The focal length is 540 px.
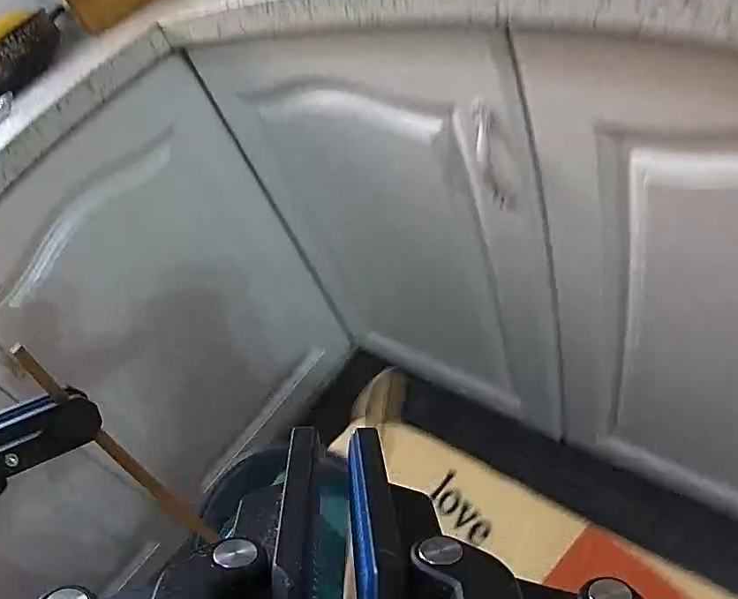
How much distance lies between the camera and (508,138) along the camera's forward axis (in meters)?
0.431

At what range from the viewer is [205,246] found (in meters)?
0.748

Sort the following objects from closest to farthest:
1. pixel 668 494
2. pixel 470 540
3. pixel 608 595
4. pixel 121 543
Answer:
1. pixel 608 595
2. pixel 470 540
3. pixel 668 494
4. pixel 121 543

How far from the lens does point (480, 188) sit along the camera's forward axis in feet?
1.646

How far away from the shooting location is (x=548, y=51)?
342 millimetres

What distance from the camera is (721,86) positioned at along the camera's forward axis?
0.889 feet

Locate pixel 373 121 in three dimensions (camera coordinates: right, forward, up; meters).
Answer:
(0.007, 0.522, 0.177)

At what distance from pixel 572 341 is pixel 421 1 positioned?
0.411 metres

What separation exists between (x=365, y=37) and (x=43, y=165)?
0.389 meters

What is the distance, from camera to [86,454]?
2.263 feet

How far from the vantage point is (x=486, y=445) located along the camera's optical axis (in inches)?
34.29

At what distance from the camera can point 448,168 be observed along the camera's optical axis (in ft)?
1.672

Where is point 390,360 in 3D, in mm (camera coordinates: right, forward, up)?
(41, 1012, -114)

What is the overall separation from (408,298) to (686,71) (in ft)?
1.805

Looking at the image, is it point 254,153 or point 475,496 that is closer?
point 475,496

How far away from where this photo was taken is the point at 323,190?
2.272 ft

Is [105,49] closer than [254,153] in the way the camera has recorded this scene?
Yes

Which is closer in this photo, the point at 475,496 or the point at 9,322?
the point at 475,496

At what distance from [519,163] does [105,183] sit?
0.477 meters

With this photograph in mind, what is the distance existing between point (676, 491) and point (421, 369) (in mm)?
480

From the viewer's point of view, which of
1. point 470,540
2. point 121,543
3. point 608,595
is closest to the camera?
point 608,595

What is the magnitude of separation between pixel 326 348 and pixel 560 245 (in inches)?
23.66

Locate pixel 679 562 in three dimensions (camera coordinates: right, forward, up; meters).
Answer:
(0.461, 0.631, -0.375)
